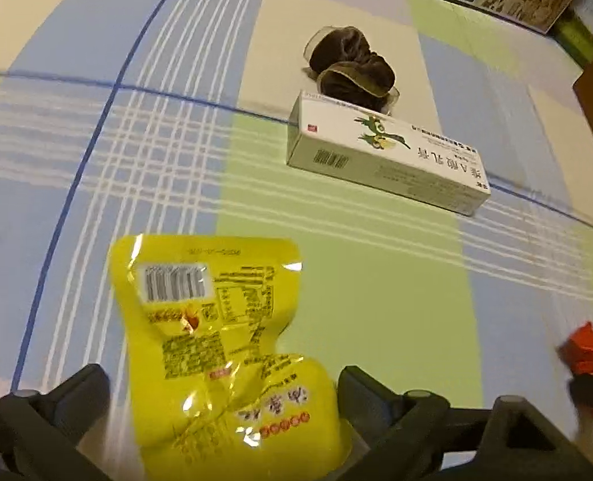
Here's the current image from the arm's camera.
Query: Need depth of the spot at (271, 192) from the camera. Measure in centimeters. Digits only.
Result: 22.0
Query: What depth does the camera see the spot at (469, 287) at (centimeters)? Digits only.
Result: 23.4
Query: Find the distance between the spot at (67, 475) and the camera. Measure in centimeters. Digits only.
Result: 5.7
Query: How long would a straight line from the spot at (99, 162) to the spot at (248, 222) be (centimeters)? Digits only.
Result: 8.2
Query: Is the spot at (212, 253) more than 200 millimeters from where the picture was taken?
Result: Nope
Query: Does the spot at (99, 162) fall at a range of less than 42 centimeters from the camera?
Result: Yep
